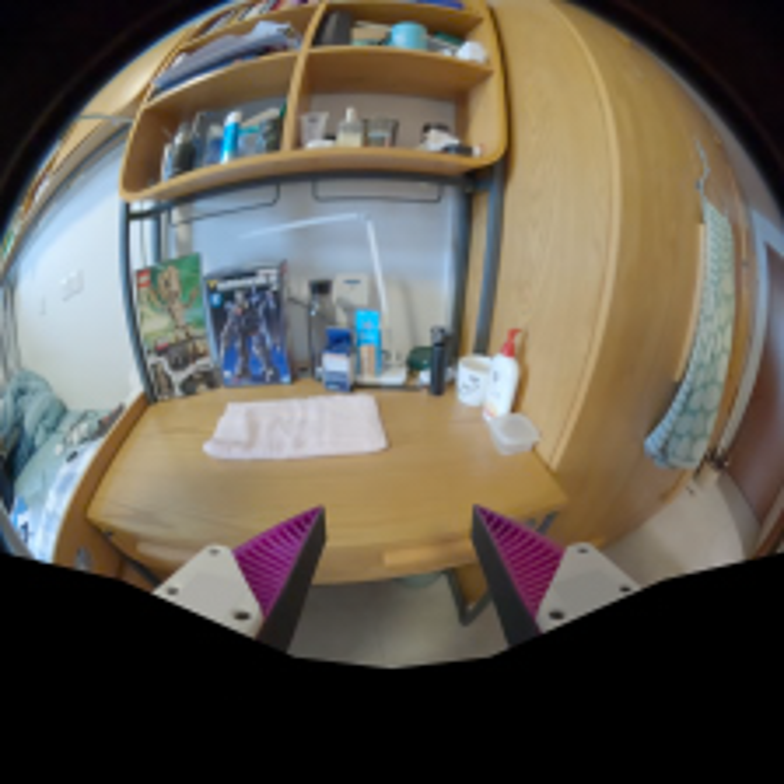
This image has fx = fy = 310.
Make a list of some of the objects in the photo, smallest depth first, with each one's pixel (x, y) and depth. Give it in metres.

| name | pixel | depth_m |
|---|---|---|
| clear plastic container | [512, 435] | 0.536 |
| pink towel | [323, 425] | 0.598 |
| white pump bottle | [498, 400] | 0.601 |
| blue robot model box | [246, 309] | 0.636 |
| white mug | [474, 372] | 0.651 |
| black bottle | [439, 337] | 0.651 |
| light blue box | [369, 323] | 0.692 |
| white desk lamp | [393, 376] | 0.771 |

